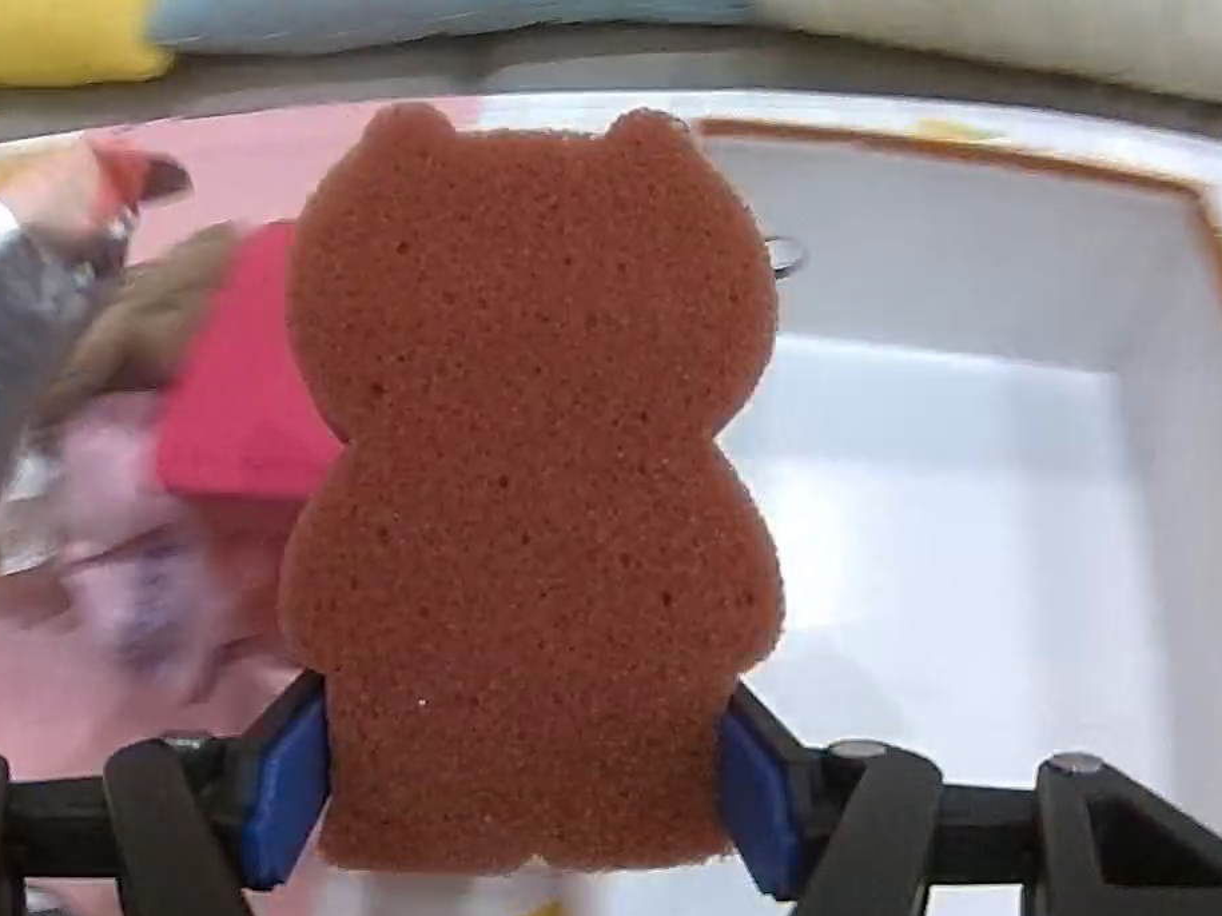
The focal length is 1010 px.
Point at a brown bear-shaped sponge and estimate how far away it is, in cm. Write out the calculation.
Position in the image: (526, 482)
Edges: (532, 132), (532, 864)
Apparent size = 864 − 132 = 732 px
Physical size ≈ 9.8 cm
Distance from the camera = focal length × physical size ÷ apparent size = 1010 × 9.8 ÷ 732 = 13.5 cm
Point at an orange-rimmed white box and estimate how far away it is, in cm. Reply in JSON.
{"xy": [1008, 418], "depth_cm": 39.5}
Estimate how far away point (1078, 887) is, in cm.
6.4
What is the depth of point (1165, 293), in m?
0.35
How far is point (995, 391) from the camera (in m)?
0.40
